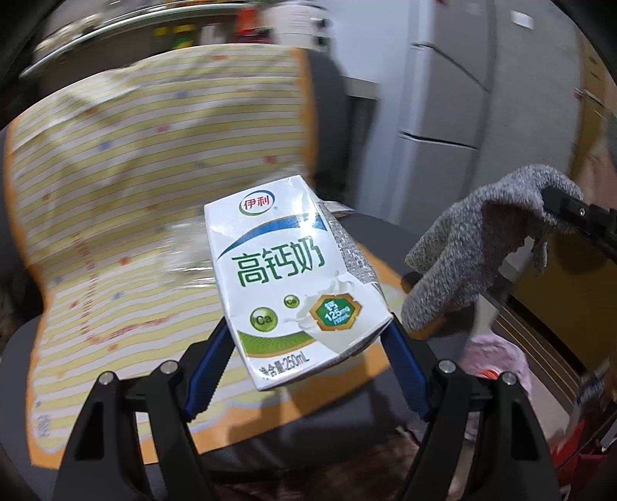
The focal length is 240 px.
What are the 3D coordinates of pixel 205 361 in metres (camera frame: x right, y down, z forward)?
(-0.037, 0.037, 0.076)

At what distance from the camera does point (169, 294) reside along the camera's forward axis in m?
0.275

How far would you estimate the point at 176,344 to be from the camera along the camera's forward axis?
0.215 m

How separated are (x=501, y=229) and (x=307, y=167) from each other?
36.2 cm

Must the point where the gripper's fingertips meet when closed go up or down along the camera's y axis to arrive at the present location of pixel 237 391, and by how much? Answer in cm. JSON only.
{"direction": "down", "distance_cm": 8.4}

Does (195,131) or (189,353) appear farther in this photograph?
(195,131)

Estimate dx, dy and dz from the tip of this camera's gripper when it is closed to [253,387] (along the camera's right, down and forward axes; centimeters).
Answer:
(-5.0, 8.1, 6.0)

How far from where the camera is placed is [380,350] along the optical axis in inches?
9.18

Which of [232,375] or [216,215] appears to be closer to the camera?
[216,215]

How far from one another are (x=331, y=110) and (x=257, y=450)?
51.6cm

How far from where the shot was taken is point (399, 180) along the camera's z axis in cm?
60.9

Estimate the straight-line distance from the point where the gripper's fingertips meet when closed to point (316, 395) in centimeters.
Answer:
10.7

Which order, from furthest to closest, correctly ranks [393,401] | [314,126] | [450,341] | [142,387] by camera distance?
[314,126] > [450,341] > [393,401] > [142,387]

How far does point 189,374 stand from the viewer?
68 mm

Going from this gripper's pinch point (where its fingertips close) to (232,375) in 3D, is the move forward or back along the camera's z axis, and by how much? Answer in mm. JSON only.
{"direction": "forward", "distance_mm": 67}

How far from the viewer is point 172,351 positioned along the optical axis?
208 mm

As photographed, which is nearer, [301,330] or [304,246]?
[301,330]

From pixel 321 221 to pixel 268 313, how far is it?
0.056 metres

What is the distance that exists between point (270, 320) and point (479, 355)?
633 mm

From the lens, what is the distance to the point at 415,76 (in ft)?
1.357

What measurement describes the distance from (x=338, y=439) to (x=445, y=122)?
0.772 m

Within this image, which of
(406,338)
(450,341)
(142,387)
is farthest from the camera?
(450,341)

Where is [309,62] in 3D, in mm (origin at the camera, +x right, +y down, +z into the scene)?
(3, -380, 340)

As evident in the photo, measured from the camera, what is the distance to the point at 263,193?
13.0 cm

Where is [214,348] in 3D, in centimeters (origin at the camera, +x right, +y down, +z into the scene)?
(-3.7, 3.5, 8.4)

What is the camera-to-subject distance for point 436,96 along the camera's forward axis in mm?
445

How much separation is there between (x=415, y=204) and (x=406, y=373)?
700mm
